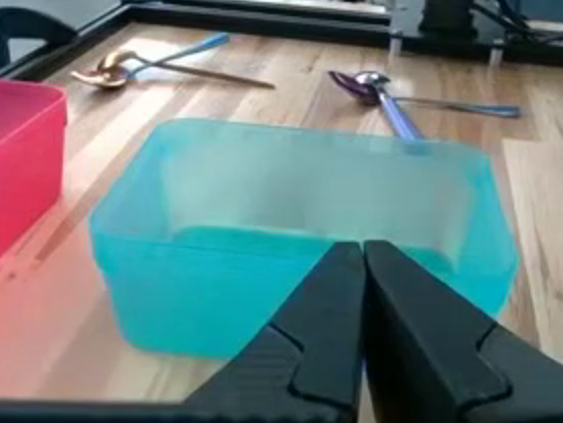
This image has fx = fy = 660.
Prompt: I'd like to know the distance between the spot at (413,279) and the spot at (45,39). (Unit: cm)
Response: approx 63.0 cm

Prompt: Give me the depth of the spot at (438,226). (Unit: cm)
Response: Depth: 40.0 cm.

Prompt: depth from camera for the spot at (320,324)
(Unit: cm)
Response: About 7.5 cm.

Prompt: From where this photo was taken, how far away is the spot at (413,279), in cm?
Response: Somewhere near 8.8 cm.

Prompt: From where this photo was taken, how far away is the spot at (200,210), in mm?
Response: It's roughly 419 mm from the lens.

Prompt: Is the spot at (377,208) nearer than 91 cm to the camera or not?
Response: yes

